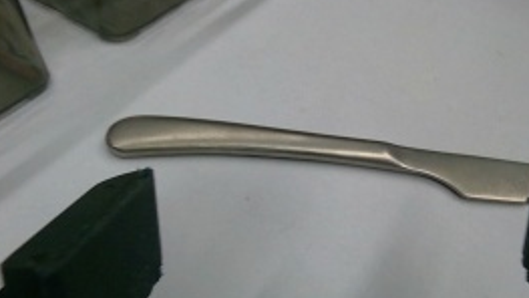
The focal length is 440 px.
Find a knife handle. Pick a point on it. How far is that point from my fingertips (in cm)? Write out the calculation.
Where the fingertips would meet: at (340, 192), depth ≈ 11.4 cm
Knife handle: at (141, 135), depth ≈ 16.5 cm
Forward = object depth − fingertip depth = 16.5 − 11.4 = 5.1 cm
Right of the fingertips ≈ -7.1 cm
Down from the fingertips ≈ -1.8 cm
Distance = √(forward² + right² + down²) = √(5.1² + (-7.1)² + (-1.8)²) = 8.9 cm
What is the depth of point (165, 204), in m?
0.154
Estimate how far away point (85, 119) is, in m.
0.173
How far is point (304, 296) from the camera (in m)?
0.139
